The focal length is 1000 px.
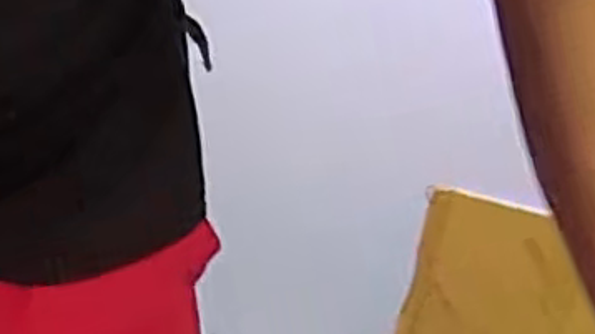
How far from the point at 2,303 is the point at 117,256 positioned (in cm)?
7.1

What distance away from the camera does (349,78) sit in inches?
43.24

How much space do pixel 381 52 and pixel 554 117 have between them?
68.8 centimetres

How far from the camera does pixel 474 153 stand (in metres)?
1.253

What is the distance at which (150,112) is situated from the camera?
0.503 m

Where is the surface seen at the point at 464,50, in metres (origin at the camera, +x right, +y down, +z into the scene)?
(0.170, -0.118, 1.020)

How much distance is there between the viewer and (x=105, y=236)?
1.566ft

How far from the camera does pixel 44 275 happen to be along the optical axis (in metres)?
0.465

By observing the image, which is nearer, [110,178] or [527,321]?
[110,178]

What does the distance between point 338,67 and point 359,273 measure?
0.357m

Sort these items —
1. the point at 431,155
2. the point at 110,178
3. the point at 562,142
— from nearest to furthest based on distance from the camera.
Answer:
1. the point at 562,142
2. the point at 110,178
3. the point at 431,155

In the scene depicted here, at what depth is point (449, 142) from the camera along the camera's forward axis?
1257 mm

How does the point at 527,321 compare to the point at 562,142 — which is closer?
the point at 562,142

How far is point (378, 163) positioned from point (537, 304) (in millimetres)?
289

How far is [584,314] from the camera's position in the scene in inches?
50.37

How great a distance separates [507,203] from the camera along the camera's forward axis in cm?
125.2

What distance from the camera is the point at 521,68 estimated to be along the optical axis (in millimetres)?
371

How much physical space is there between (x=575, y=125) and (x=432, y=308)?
41.37 inches

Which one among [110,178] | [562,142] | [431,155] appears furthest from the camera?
[431,155]

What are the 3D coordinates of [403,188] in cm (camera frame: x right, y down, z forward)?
(13.6, 2.8, 128.9)

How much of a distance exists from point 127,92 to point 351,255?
2.816 ft

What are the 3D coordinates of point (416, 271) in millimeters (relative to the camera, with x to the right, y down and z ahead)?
(163, 143, 1364)
